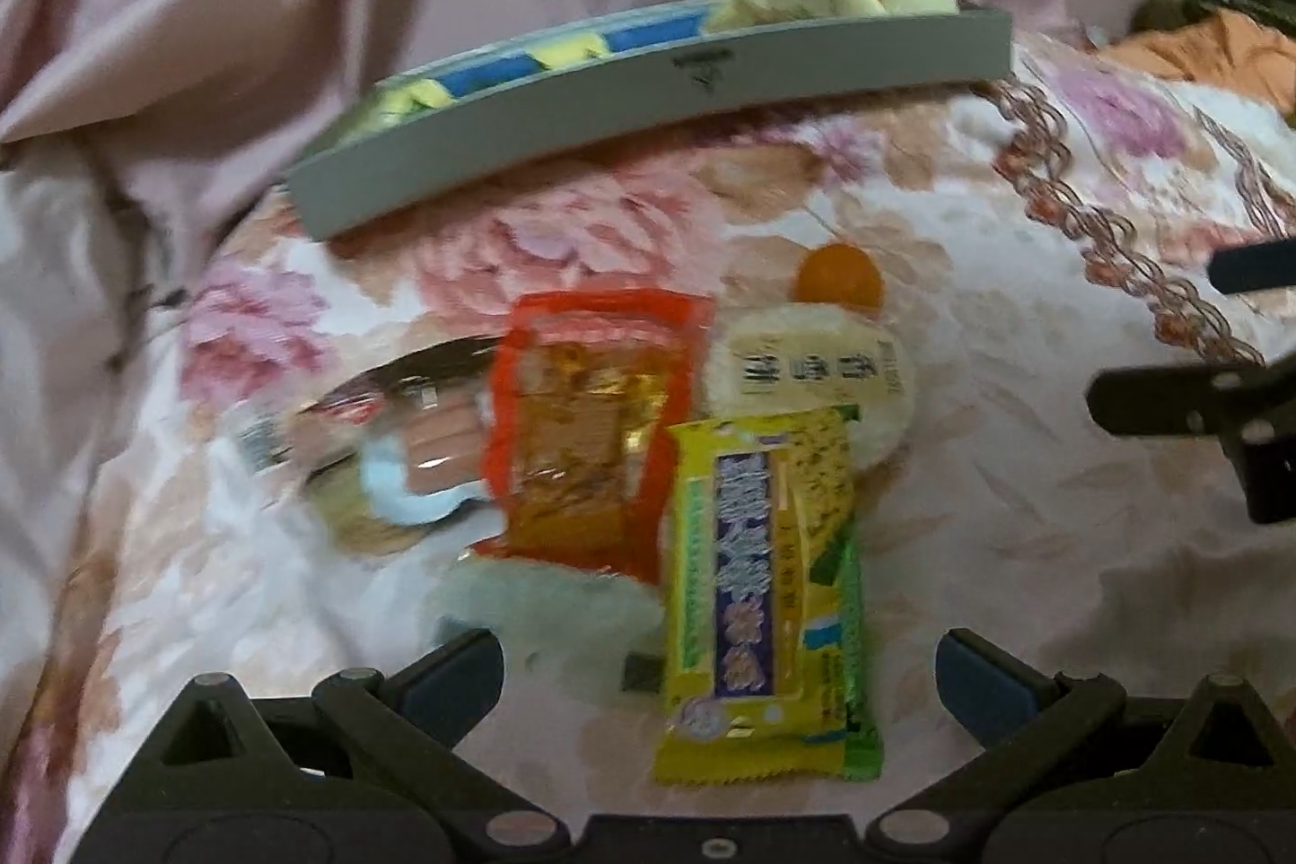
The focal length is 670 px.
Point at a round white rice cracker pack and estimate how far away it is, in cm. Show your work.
Location: (774, 359)
Edge pixels: (714, 337), (912, 414)
Size in the image = √((912 - 714)² + (414 - 337)²) = 212 px
Physical size ≈ 7.2 cm
Depth = focal length × physical size / size in the image = 670 × 7.2 / 212 = 22.8 cm
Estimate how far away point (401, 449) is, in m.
0.207
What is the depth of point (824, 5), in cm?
26.6
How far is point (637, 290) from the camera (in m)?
0.256
